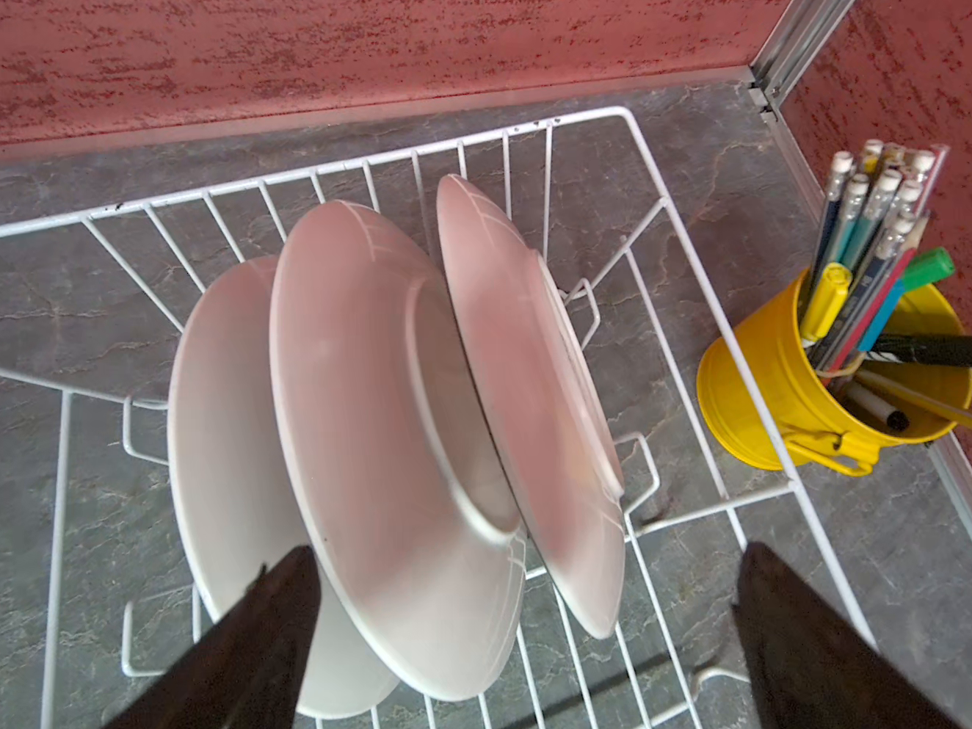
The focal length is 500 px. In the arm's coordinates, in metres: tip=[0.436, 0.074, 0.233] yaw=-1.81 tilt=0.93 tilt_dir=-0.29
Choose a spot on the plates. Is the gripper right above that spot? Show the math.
Plates: at (388, 448)
Going straight down, the gripper lands at: (497, 569)
Gap right in the picture: about -0.037 m
Gap up in the picture: about 0.033 m
Picture right, in the arm's axes = (cos(yaw), sin(yaw)) = (cos(-1.81), sin(-1.81)) = (-0.237, -0.972)
Picture up, in the arm's axes = (-sin(yaw), cos(yaw)) = (0.972, -0.237)
Move = gap right * picture right + gap up * picture up = -0.037 * (-0.237, -0.972) + 0.033 * (0.972, -0.237) = (0.041, 0.028) m
New position = tip + move = (0.436, 0.074) + (0.041, 0.028) = (0.477, 0.102) m
Distance to move = sqrt(0.041^2 + 0.028^2) = 0.050 m
Lined up (within 0.02 m)? 0.050 >= 0.02, so no
